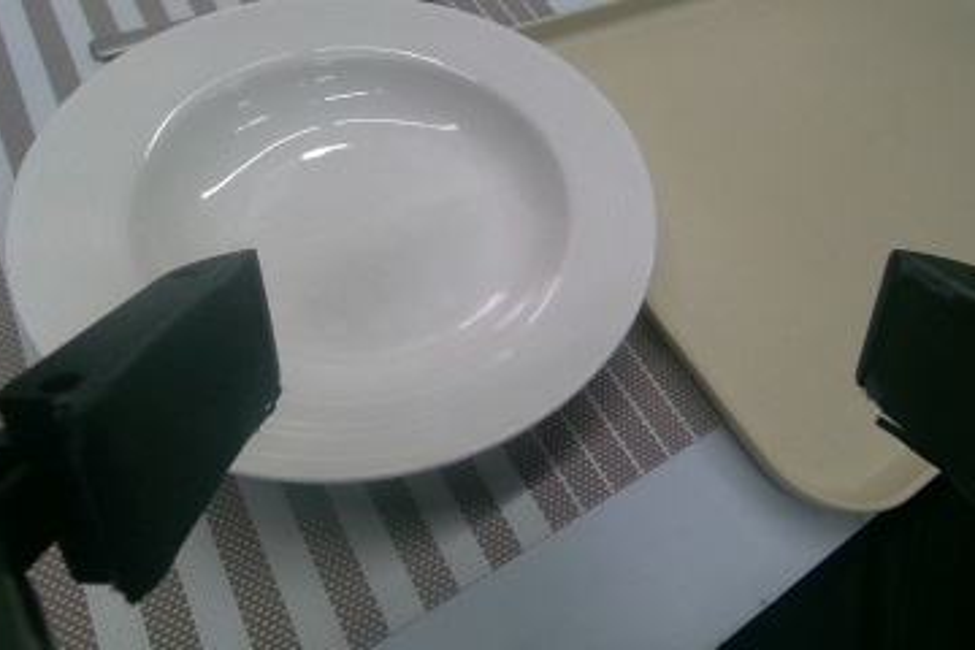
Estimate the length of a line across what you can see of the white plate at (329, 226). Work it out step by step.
Real size ≈ 20.7 cm
Edges: (6, 241), (656, 241)
Size in the image = 656 - 6 = 650 px
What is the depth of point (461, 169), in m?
0.25
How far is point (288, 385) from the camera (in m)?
0.19
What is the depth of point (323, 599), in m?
0.17
